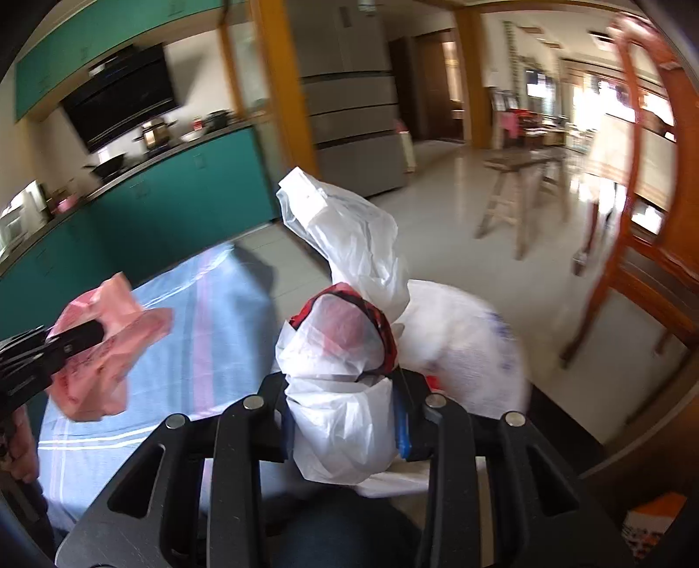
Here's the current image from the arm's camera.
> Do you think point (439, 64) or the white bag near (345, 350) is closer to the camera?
The white bag near (345, 350)
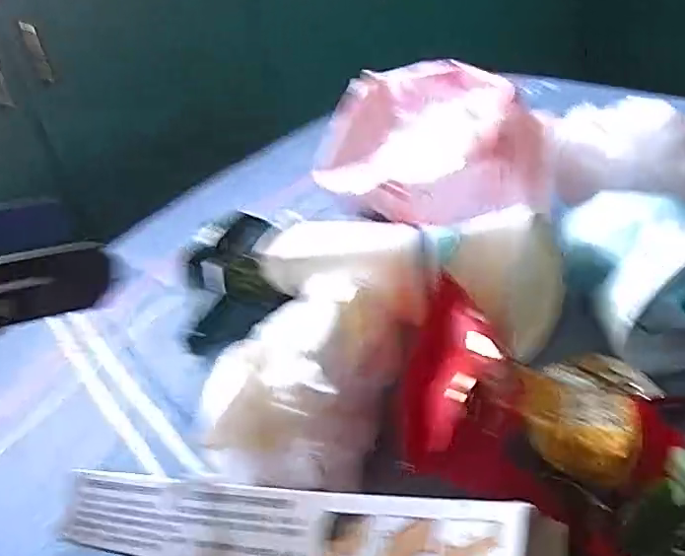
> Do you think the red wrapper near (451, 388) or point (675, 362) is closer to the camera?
The red wrapper near (451, 388)
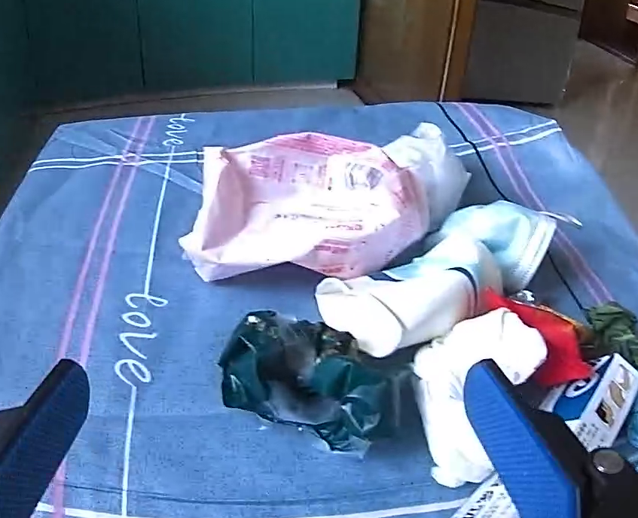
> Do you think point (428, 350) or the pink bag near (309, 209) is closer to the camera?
Point (428, 350)
